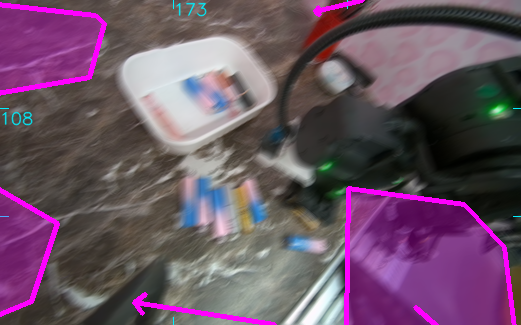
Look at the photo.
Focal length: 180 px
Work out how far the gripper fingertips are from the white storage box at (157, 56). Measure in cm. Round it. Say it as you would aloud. thirty-four centimetres
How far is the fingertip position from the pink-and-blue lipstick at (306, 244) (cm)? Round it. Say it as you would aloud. twenty-six centimetres
